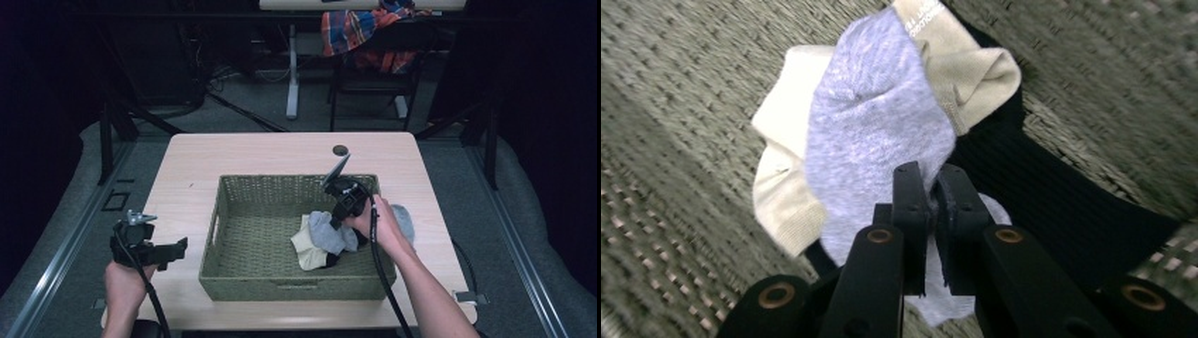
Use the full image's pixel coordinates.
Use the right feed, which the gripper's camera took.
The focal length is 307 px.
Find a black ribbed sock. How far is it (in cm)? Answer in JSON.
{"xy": [1058, 211], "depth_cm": 13.2}
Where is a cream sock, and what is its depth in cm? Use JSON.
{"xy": [780, 190], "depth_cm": 15.7}
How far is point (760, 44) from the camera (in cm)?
17.9
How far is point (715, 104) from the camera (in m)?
0.188
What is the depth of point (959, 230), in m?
0.080
